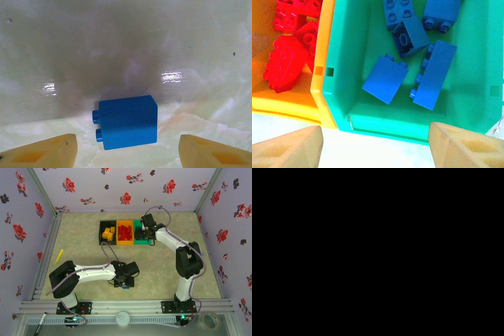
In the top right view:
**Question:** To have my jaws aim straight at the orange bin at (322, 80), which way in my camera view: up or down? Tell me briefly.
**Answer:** Should be up.

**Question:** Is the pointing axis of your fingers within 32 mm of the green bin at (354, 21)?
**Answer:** Nope

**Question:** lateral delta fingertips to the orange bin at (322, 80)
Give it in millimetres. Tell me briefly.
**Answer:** Should be 39 mm left.

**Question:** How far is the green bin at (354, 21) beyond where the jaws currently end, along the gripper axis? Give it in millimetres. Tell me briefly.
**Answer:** The green bin at (354, 21): 82 mm.

